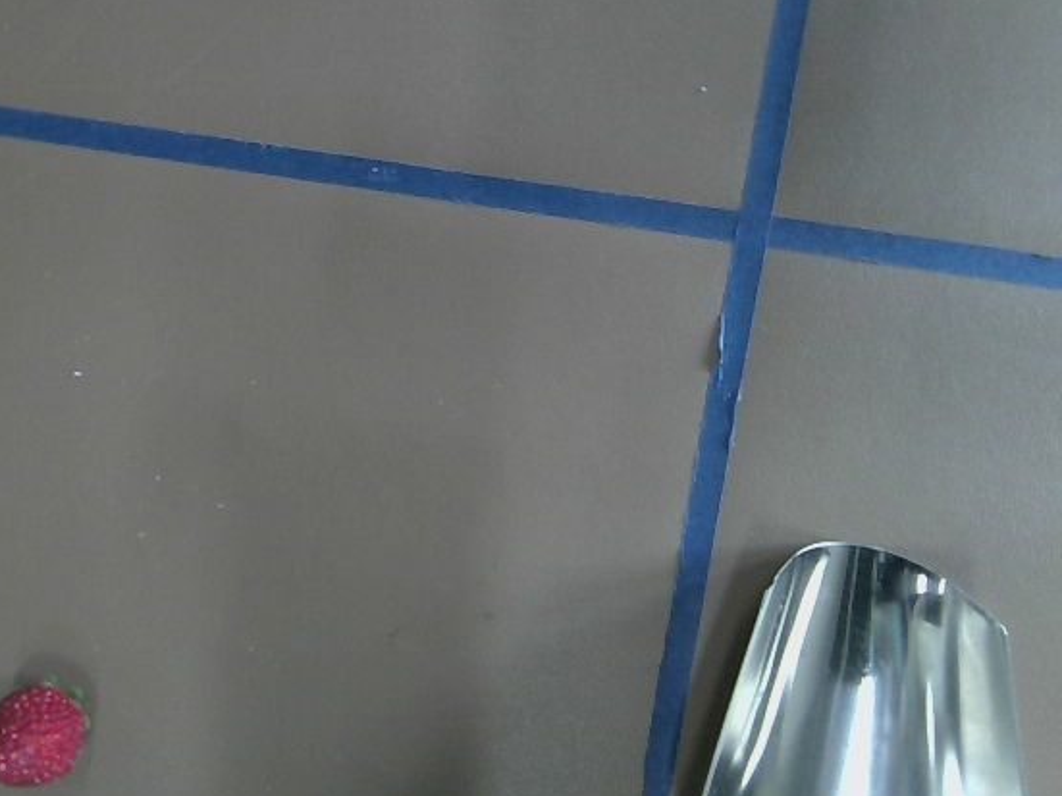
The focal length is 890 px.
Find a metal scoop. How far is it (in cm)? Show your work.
Pixel: (862, 687)
Opposite edges: (735, 681), (1012, 681)
Apparent size = 1012 − 735 = 277 px
Physical size ≈ 8.3 cm
Distance = focal length × physical size ÷ apparent size = 890 × 8.3 ÷ 277 = 26.7 cm
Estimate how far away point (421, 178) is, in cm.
29.0
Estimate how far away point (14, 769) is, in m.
0.277
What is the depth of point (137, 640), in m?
0.304
